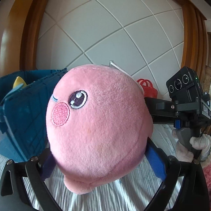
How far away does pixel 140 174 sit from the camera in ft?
1.075

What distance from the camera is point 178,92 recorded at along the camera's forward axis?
0.147 meters

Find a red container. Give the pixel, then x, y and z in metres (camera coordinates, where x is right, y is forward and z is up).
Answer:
[148,87], at (0.375, 0.820, 0.160)

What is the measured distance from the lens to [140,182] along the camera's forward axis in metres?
0.290

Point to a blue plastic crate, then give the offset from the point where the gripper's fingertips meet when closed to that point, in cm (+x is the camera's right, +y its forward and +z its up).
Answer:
[18,116], offset (-19.4, 3.5, 1.8)

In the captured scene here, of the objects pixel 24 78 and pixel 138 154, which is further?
pixel 24 78

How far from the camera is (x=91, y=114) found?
8.3 centimetres

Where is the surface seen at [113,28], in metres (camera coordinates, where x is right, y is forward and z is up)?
(0.080, 0.674, 0.666)

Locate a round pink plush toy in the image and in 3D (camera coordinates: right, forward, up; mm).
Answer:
(98, 123), at (-5, 81, -14)

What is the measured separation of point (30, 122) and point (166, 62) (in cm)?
119.1

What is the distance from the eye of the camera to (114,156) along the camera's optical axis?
0.255 ft

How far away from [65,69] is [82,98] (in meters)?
0.606

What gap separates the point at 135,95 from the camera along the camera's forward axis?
3.86 inches

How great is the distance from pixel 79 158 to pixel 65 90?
6.5cm

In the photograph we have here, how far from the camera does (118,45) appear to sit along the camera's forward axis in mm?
751

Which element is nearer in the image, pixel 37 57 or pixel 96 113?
pixel 96 113

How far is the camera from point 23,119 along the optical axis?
18.5 cm

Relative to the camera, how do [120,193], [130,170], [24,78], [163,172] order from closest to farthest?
[163,172] < [130,170] < [120,193] < [24,78]

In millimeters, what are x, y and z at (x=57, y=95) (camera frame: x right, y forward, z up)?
(-49, 94, 11)

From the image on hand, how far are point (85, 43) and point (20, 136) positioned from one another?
2.632ft
